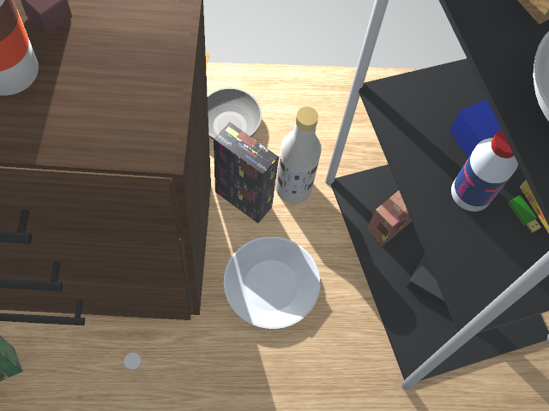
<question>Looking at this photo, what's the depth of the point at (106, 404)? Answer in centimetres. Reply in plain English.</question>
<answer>It's 108.9 cm away.</answer>
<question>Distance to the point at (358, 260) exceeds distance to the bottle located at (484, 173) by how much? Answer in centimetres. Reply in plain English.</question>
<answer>The point at (358, 260) is 36.4 cm farther back.</answer>
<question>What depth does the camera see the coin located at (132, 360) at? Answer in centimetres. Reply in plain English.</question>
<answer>Around 111.4 cm.</answer>
